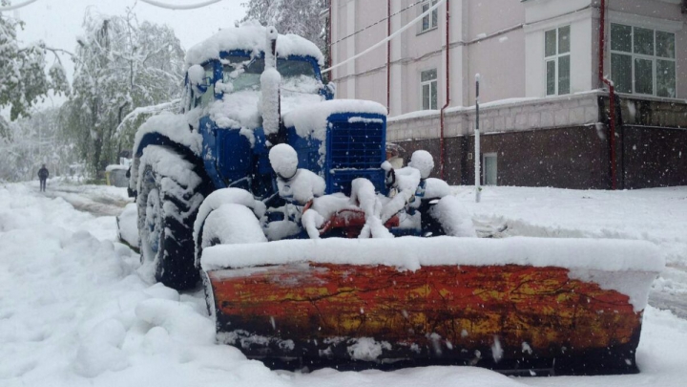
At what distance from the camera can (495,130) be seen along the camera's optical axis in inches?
593

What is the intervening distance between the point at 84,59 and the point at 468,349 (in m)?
31.1

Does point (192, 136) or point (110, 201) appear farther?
point (110, 201)

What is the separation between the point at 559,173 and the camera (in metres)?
13.4

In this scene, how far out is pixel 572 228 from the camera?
846 centimetres

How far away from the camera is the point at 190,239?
495 centimetres

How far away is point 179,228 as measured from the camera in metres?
4.89

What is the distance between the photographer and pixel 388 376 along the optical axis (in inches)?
117

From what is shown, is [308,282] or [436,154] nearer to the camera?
[308,282]

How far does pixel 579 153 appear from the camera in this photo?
42.3 feet

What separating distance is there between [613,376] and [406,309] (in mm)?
1096

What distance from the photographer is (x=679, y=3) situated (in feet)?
46.2

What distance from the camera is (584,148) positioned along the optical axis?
12.8 m

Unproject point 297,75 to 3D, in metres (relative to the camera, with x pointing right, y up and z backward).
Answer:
(-0.43, 1.10, -5.52)

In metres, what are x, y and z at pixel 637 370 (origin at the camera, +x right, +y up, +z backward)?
(1.53, -0.92, -3.09)

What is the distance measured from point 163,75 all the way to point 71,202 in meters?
15.3

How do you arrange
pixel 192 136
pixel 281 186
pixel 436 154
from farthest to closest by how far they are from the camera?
pixel 436 154 > pixel 192 136 > pixel 281 186

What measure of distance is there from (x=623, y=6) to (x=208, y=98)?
11.3 metres

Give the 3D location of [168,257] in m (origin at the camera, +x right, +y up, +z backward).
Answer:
(-1.44, -0.53, -4.89)

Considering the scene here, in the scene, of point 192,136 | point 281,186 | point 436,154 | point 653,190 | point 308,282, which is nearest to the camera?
point 308,282

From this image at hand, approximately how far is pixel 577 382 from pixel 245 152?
3.07 metres

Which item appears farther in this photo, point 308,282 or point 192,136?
point 192,136

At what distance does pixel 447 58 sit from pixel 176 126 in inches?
498
